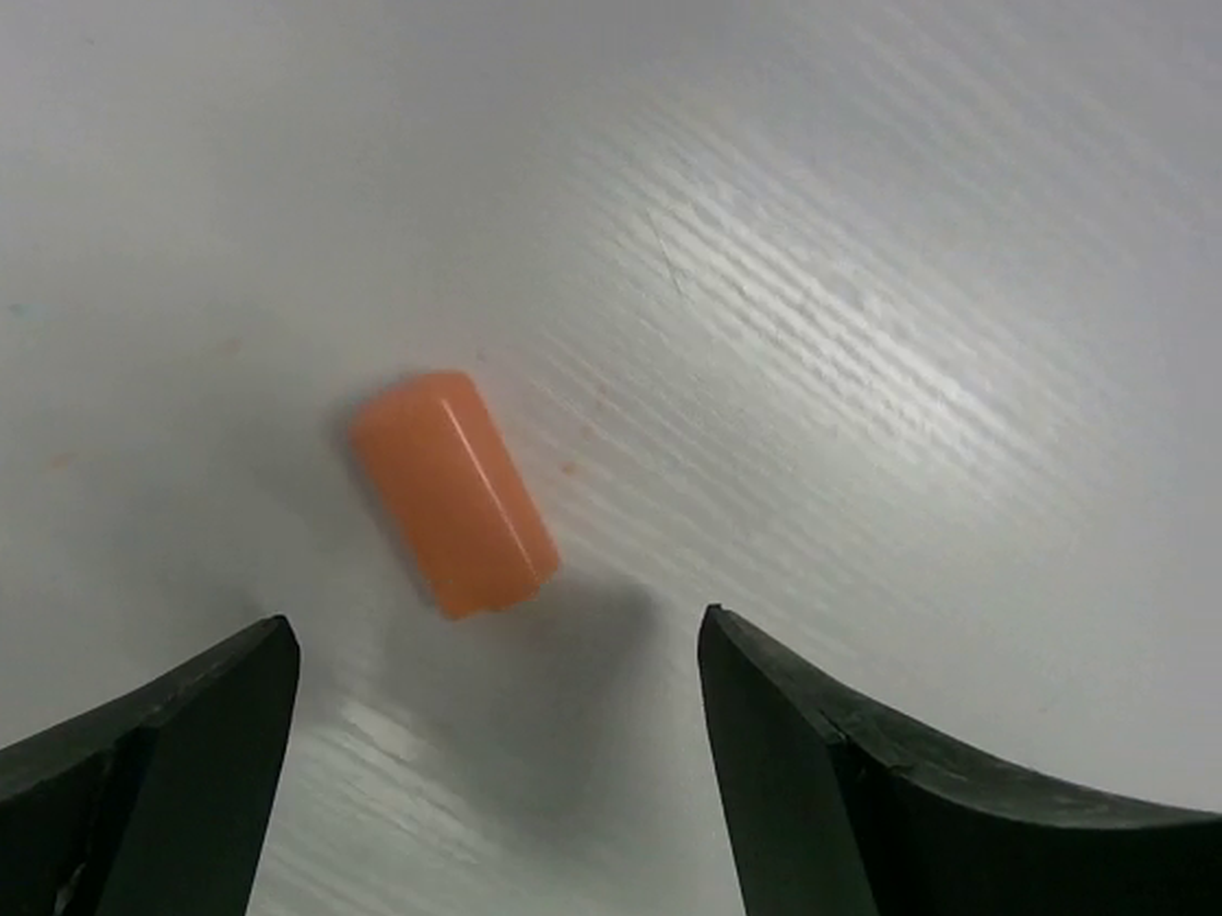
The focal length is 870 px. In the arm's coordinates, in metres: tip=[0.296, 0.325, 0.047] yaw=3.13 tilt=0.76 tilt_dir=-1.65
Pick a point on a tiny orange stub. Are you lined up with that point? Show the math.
Tiny orange stub: at (453, 492)
Spot straight below the gripper: (495, 617)
Offset right in the image ≈ -0.007 m
Offset up in the image ≈ 0.024 m
Image right, in the arm's axes = (cos(yaw), sin(yaw)) = (cos(3.13), sin(3.13)) = (-1.000, 0.012)
Image up, in the arm's axes = (-sin(yaw), cos(yaw)) = (-0.012, -1.000)
Move = offset right × image right + offset up × image up = -0.007 × (-1.000, 0.012) + 0.024 × (-0.012, -1.000) = (0.007, -0.024) m
Goal = tip + move = (0.296, 0.325) + (0.007, -0.024) = (0.303, 0.301) m
Length of the move = √(0.007² + (-0.024)²) = 0.025 m
Lined up (within 0.02 m)? 0.025 ≥ 0.02, so no
